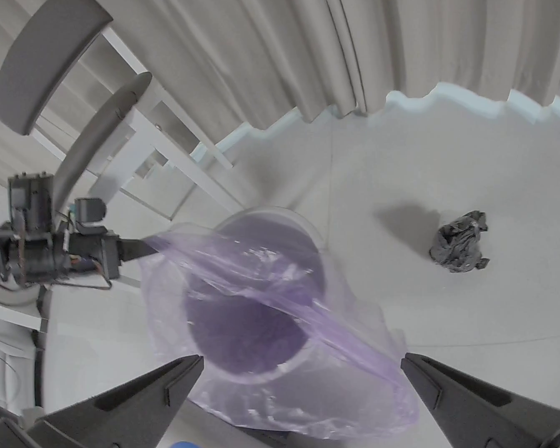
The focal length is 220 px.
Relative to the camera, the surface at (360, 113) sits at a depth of 26.2 inches.
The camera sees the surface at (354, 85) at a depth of 21.8 inches.
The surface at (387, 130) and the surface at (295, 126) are 13.1 inches apart.
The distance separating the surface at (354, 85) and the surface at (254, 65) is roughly 12.7 inches.
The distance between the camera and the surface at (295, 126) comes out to 30.3 inches.
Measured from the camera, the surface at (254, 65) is 24.6 inches away.
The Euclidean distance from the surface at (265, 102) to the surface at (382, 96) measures 15.5 inches.
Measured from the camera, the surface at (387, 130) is 22.8 inches away.
